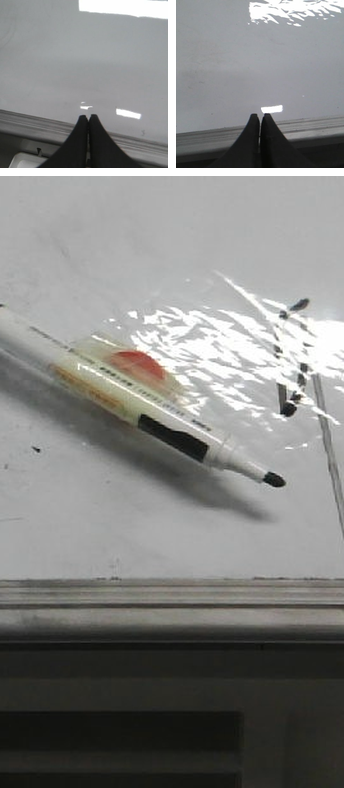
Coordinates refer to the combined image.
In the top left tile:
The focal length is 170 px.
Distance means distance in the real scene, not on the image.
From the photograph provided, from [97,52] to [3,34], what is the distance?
9.7 cm

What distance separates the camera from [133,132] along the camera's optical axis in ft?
0.53

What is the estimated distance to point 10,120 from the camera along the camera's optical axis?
16.9cm

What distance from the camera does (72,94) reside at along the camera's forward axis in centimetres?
17.0

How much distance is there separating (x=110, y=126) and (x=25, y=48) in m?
0.12

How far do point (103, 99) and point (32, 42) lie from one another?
0.09 metres

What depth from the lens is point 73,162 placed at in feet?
0.21

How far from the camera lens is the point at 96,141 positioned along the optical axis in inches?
3.15

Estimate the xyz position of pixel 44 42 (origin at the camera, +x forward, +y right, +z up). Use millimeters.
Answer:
(172, -40, 42)

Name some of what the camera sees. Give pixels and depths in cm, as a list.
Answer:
- board [81, 63]: 17.1 cm

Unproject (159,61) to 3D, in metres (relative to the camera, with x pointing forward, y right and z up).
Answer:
(0.162, 0.072, 0.022)

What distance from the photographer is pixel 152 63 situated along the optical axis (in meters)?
0.16

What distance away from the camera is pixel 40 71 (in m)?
0.17

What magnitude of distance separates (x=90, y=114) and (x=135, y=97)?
4.7 cm

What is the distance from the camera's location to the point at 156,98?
16.2 cm
